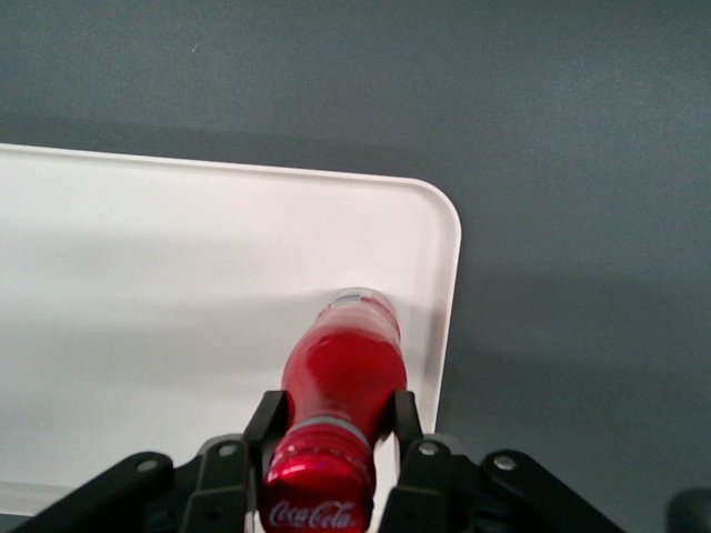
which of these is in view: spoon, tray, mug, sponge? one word Tray
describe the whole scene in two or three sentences A black gripper is holding a red Coca-Cola bottle over a white tray with a raised rim. The tray sits on a plain dark grey surface, and nothing else is on it.
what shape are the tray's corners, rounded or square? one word Rounded
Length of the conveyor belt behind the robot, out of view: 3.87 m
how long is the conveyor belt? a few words 3.87 m long
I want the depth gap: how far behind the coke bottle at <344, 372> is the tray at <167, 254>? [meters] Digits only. 0.131
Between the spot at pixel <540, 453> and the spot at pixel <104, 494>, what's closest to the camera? spot at pixel <104, 494>
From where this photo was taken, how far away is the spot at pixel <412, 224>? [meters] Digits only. 0.275
